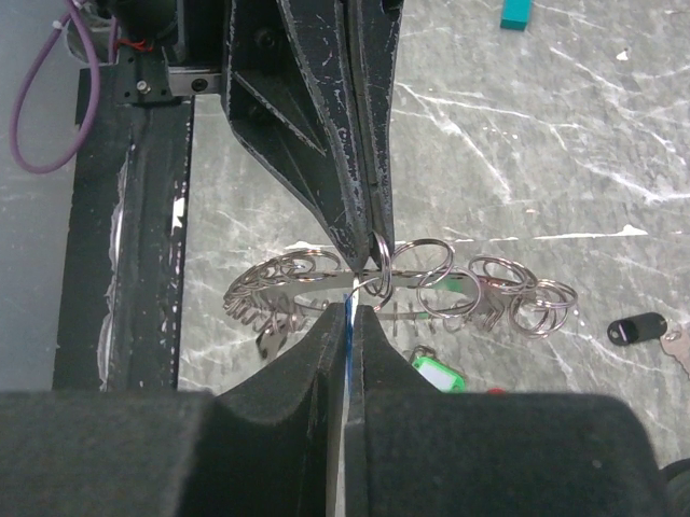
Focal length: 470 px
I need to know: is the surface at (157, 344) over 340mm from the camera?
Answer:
yes
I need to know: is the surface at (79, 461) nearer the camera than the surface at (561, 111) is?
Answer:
yes
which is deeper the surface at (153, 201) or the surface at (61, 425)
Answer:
surface at (153, 201)
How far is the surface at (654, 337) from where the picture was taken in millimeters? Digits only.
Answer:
385
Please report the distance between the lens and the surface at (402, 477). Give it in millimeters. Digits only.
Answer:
30
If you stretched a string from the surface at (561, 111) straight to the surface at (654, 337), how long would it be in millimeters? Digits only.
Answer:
224
